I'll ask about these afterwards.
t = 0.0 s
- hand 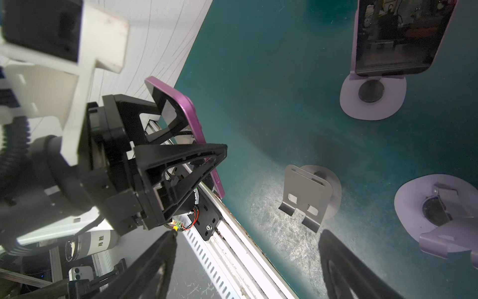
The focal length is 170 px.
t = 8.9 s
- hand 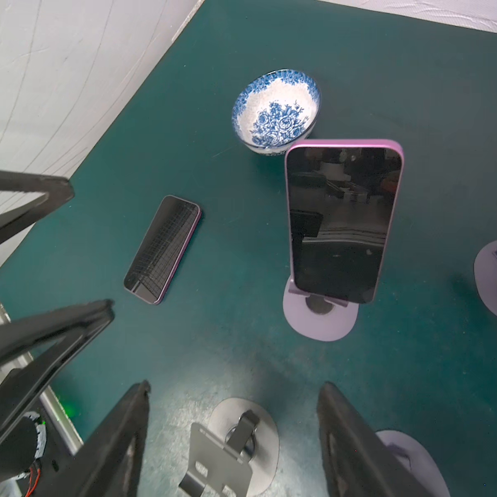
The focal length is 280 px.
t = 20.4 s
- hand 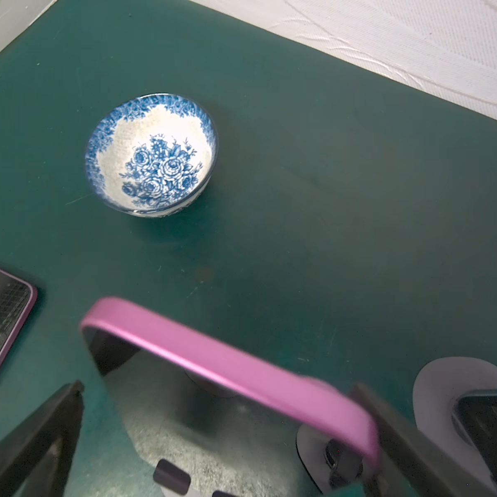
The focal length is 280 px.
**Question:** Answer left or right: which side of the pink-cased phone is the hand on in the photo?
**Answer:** left

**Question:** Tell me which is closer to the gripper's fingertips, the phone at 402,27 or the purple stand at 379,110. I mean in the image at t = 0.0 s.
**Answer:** phone

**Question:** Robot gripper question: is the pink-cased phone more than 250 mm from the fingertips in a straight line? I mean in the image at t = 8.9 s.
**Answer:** No

